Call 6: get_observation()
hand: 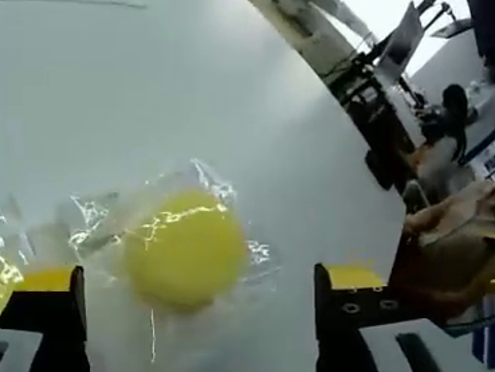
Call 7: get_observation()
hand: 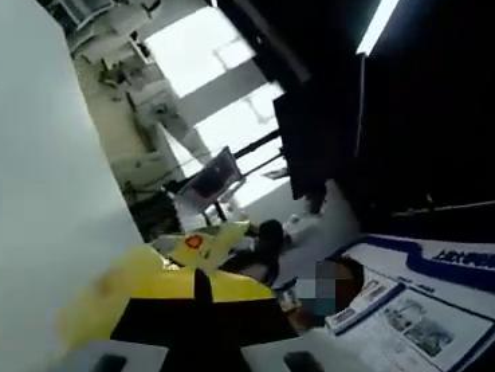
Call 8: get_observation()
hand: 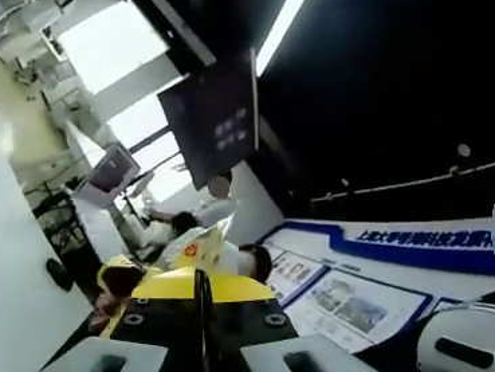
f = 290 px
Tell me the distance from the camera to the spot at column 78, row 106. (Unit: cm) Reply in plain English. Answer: The distance from the camera to the spot at column 78, row 106 is 408.1 centimeters.
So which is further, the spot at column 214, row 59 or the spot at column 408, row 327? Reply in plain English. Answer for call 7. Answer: Between the spot at column 408, row 327 and the spot at column 214, row 59, the one that lies farther from the camera is the spot at column 214, row 59.
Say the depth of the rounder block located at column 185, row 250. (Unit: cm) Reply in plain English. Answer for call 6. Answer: The depth of the rounder block located at column 185, row 250 is 17.6 centimeters.
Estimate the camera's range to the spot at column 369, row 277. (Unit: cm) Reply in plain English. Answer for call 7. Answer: The spot at column 369, row 277 has a depth from the camera of 291.1 centimeters.
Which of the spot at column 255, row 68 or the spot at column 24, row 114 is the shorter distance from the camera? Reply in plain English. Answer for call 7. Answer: The nearer to the camera, of the spot at column 255, row 68 and the spot at column 24, row 114, is the spot at column 24, row 114.
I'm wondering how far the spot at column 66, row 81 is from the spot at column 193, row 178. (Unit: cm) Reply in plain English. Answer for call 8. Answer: The spot at column 66, row 81 lies at a distance from the spot at column 193, row 178 of about 429.4 centimeters.
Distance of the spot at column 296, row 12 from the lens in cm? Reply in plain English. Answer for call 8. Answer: The spot at column 296, row 12 lies at roughly 173.8 centimeters from the camera.
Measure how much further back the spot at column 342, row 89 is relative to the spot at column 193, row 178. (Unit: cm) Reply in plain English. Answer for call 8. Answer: How much farther the spot at column 342, row 89 is than the spot at column 193, row 178 from the camera: 137.0 centimeters.
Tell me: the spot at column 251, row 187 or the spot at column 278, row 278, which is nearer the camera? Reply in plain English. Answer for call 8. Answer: Depth-wise, of the spot at column 251, row 187 and the spot at column 278, row 278, the nearer is the spot at column 278, row 278.
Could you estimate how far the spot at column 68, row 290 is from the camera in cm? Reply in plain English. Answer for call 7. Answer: The spot at column 68, row 290 sits 36.3 centimeters from the camera.
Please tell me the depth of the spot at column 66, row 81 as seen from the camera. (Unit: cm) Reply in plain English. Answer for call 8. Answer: Relative to the camera, the spot at column 66, row 81 sits at a depth of 388.8 centimeters.
